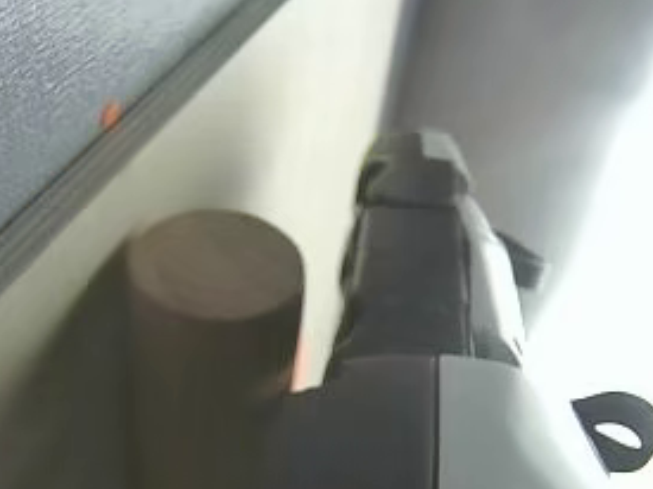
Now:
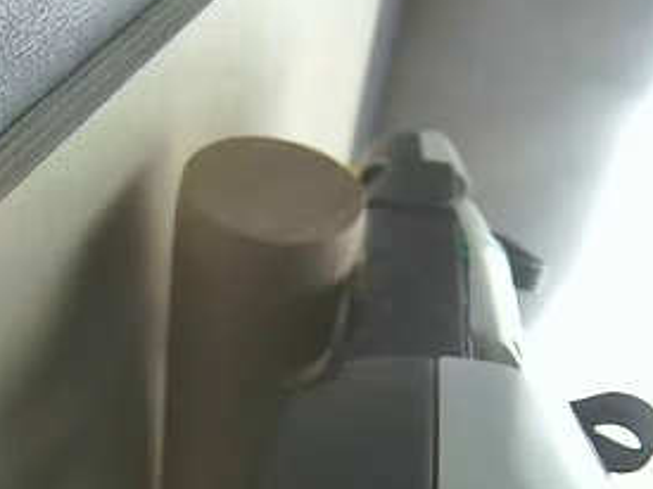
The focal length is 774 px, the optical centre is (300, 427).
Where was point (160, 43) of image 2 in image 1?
[235, 45]
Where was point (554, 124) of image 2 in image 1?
[552, 129]
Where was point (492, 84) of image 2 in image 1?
[495, 93]
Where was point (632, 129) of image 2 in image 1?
[624, 132]
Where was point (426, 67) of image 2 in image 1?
[434, 79]
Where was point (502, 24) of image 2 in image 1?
[503, 39]
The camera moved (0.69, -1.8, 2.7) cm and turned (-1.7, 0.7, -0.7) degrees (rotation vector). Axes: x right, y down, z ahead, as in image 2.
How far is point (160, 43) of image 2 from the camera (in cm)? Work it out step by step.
Match in image 1: (235, 45)
Lens distortion: small
Without the rotation = (235, 45) rotated by (1.7, -0.7, 0.7) degrees = (229, 15)
Parallax in x = 229 − 160 = 69 px
Pixels from centre = 229 − 300 = -71 px
Depth = (focal length × move right − pixels from centre × move ahead) ÷ parallax = (774 × 0.69 − (-71) × 2.7) ÷ 69 = (534.06 − (-191.7)) ÷ 69 = 725.76 ÷ 69 = 10.5 cm
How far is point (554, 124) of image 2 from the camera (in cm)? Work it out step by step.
Match in image 1: (552, 129)
Lens distortion: small
Without the rotation = (552, 129) rotated by (1.7, -0.7, 0.7) degrees = (548, 107)
Parallax in y = 107 − 124 = -17 px
Pixels from centre = 107 − 427 = -320 px
Depth = (focal length × move down − pixels from centre × move ahead) ÷ parallax = (774 × (-1.8) − (-320) × 2.7) ÷ (-17) = (-1393.2 − (-864)) ÷ (-17) = -529.2 ÷ (-17) = 31.1 cm
